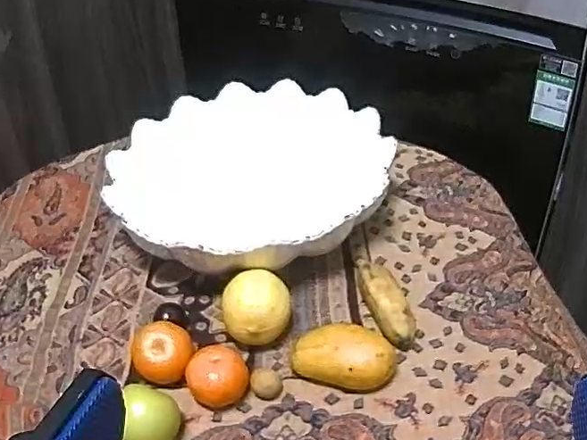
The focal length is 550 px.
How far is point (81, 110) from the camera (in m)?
0.745
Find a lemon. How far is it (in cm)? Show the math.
Pixel: (255, 304)
Endpoints: (256, 269), (256, 347)
Size in pixels = 347 - 269 = 78 px
Actual size: about 6.0 cm
Distance from the camera = focal length * actual size / size in pixels = 550 * 6.0 / 78 = 42.3 cm
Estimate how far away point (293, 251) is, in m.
0.435
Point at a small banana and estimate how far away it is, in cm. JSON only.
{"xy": [384, 304], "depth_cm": 42.8}
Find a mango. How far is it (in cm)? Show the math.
Pixel: (343, 357)
Endpoints: (294, 342), (396, 369)
Size in pixels = sqrt((396 - 294)^2 + (369 - 342)^2) = 106 px
Actual size: about 7.7 cm
Distance from the camera = focal length * actual size / size in pixels = 550 * 7.7 / 106 = 40.0 cm
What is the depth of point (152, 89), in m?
0.860
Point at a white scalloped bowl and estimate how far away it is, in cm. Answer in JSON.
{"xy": [248, 169], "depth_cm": 60.2}
